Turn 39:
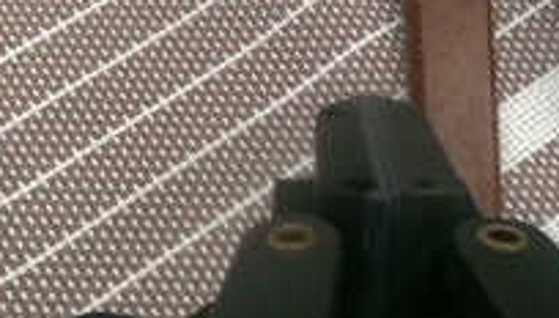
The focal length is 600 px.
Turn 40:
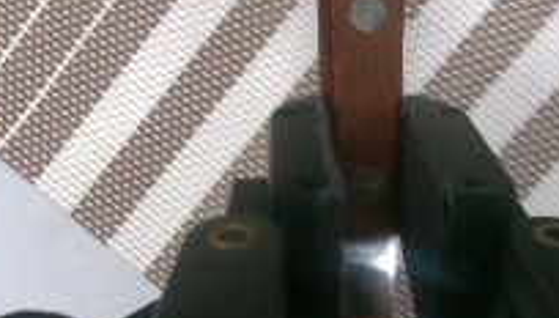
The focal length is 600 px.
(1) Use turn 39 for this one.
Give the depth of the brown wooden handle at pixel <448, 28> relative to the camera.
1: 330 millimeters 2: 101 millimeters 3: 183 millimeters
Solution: 2: 101 millimeters
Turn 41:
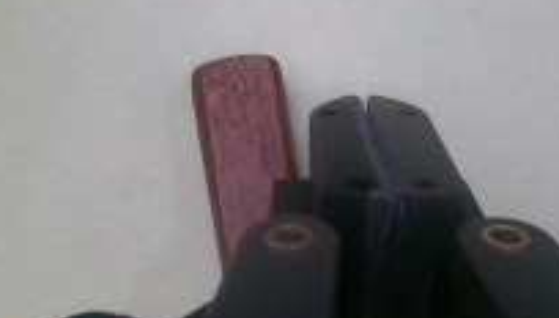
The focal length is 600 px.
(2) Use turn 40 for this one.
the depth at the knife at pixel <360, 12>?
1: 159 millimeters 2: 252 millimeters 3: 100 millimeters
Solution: 3: 100 millimeters
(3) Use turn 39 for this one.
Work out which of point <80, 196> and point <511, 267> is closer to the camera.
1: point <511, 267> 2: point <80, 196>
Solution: 1: point <511, 267>
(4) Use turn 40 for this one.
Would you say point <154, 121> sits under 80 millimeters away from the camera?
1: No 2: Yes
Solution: 1: No
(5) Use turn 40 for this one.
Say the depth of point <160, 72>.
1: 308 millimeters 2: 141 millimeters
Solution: 2: 141 millimeters
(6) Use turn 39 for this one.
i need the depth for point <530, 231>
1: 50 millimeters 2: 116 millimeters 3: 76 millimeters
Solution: 3: 76 millimeters
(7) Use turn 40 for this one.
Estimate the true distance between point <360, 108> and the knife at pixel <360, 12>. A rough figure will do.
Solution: 16 millimeters
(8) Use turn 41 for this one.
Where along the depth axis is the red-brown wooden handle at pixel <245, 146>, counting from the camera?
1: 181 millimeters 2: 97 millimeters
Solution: 2: 97 millimeters
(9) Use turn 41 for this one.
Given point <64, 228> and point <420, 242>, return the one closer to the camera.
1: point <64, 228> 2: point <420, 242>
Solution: 2: point <420, 242>
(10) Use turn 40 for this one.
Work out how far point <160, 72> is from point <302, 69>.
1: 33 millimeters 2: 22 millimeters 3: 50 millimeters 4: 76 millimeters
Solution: 1: 33 millimeters
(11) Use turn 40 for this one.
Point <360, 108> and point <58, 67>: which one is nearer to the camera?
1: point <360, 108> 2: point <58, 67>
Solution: 1: point <360, 108>
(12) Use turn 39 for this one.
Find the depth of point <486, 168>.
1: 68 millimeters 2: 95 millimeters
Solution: 2: 95 millimeters
